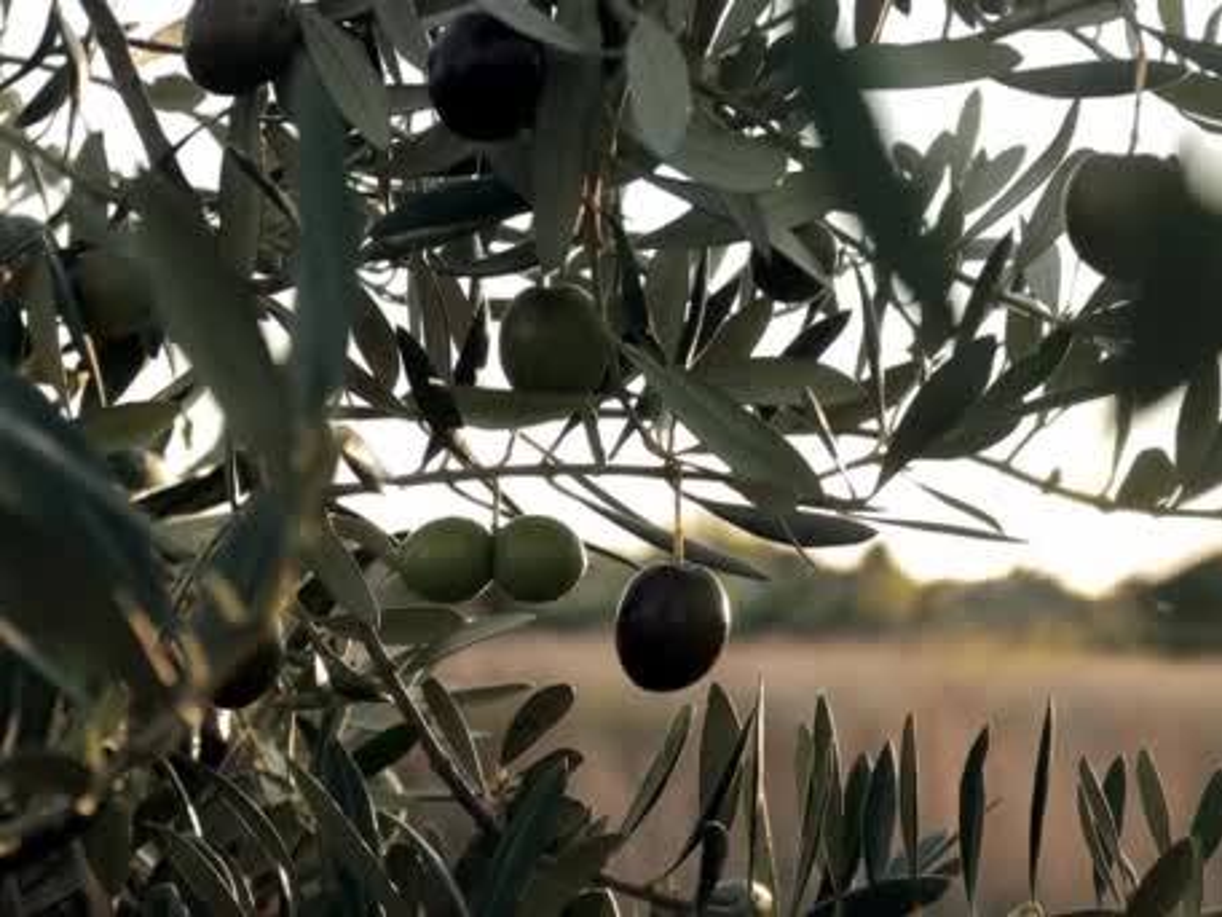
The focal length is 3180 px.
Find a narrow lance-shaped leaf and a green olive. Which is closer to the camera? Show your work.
Narrow lance-shaped leaf: at (1041, 797), depth ~ 66.5 cm
Green olive: at (553, 341), depth ~ 59.4 cm
Compare the depths: 59.4 < 66.5
Answer: green olive
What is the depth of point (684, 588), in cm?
66.1
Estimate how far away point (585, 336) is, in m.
0.596
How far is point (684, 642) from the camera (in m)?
0.656
